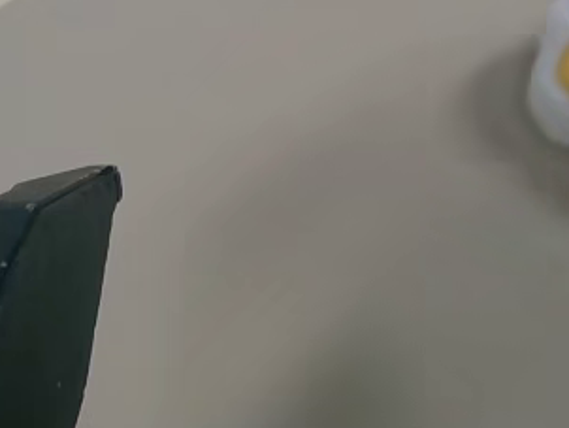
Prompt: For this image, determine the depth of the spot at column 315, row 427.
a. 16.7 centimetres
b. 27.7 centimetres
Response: a.

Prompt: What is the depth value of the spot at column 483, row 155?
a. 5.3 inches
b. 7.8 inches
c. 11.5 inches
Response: b.

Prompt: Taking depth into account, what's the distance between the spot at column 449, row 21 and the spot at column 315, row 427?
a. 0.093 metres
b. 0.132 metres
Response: b.

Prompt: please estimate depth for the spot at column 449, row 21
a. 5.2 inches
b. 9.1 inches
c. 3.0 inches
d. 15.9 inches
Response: b.

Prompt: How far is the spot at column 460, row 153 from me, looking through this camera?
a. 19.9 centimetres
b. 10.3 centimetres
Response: a.

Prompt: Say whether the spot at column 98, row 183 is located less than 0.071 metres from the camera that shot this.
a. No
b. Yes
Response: a.

